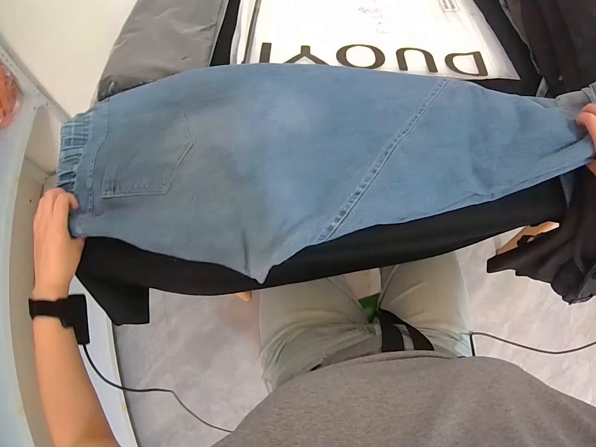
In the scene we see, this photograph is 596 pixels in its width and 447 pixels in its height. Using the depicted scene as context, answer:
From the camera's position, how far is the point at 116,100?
43.3cm

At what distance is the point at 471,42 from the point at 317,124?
337 mm

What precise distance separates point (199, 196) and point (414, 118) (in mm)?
288

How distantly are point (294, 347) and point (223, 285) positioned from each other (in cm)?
15.3

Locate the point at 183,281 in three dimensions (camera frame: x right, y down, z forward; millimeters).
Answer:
(-196, 97, 538)

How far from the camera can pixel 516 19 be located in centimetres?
48.4

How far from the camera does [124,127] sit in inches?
16.77

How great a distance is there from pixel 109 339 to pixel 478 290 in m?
1.31

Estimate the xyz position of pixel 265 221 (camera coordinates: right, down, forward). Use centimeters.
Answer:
(-3.5, -0.2, 36.5)

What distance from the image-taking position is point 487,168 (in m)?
0.39

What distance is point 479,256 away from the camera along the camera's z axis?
110.1 cm

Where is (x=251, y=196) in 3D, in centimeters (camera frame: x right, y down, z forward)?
(-5.3, -2.9, 37.4)

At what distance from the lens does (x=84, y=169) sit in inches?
15.57

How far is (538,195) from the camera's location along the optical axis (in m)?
0.40

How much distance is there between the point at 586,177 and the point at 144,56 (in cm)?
69.9

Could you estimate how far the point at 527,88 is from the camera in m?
0.44

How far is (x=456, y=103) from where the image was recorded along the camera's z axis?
40.6 cm
